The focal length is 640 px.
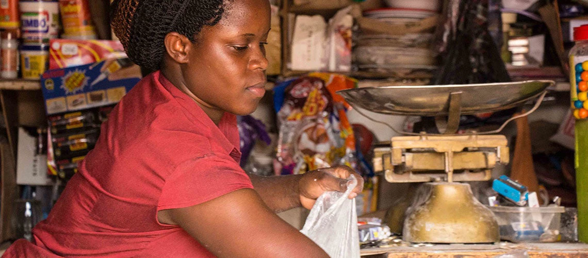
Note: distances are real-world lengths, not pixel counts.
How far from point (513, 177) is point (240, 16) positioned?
1.81m

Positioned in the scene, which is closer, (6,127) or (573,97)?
(573,97)

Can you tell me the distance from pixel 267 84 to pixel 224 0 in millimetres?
1667

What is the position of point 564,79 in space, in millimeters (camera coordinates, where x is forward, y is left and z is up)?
(2666, -1133, 209)

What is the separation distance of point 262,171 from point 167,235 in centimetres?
174

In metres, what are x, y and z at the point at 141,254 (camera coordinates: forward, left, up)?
(1.02, 0.25, -0.20)

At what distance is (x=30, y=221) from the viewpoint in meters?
2.68

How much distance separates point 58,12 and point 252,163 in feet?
3.31

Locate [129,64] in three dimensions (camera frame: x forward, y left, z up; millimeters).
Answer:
(2438, 631, 248)

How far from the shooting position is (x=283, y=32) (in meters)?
2.73

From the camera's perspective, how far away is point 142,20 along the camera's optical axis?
1.08m

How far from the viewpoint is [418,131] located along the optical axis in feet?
8.27

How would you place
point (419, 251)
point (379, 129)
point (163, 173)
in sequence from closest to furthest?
point (163, 173), point (419, 251), point (379, 129)

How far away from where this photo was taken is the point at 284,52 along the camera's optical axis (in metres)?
2.69

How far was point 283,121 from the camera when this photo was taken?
2.62m

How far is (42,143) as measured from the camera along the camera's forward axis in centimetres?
261

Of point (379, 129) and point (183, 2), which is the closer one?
point (183, 2)

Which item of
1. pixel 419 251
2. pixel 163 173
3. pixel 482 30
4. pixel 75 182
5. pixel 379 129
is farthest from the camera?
pixel 379 129

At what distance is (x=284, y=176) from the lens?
1.40 metres

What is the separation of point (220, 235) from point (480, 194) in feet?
4.72

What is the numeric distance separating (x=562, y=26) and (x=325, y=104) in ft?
3.47

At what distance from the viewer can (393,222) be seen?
1558 millimetres

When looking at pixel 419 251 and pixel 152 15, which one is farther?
pixel 419 251
